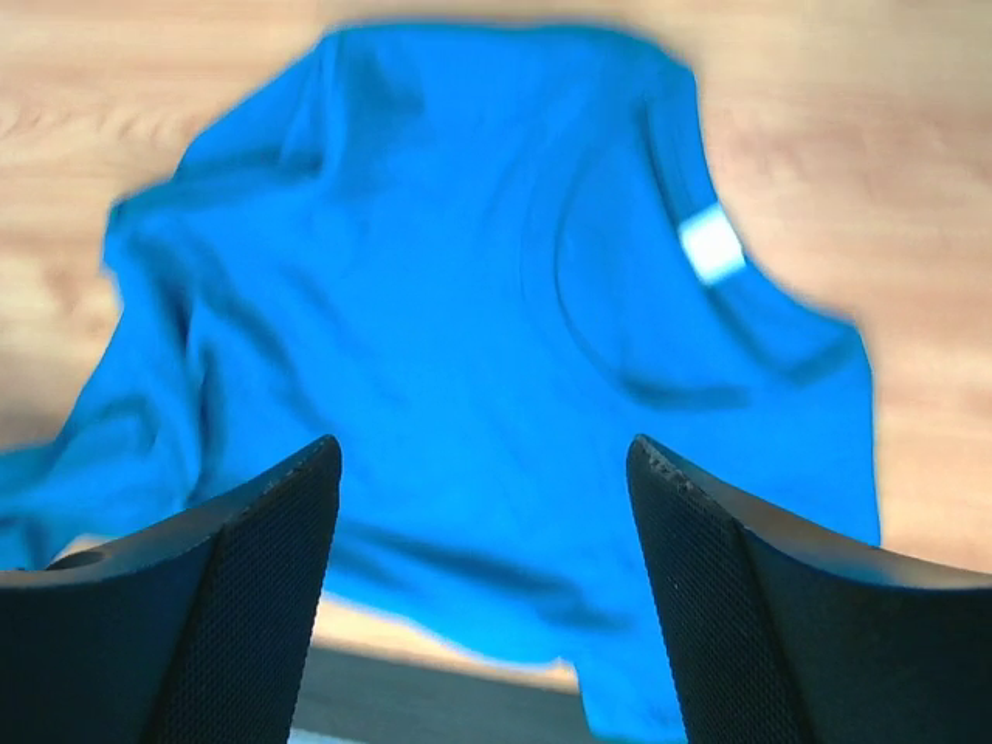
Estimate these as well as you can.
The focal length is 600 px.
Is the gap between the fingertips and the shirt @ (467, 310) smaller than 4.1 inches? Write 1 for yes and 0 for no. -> 0
